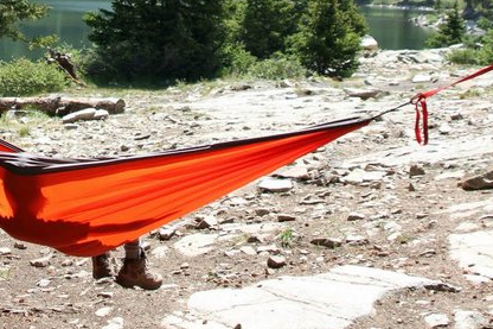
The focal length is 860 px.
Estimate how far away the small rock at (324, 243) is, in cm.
606.4
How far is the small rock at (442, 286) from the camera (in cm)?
493.0
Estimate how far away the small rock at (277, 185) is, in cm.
767.6
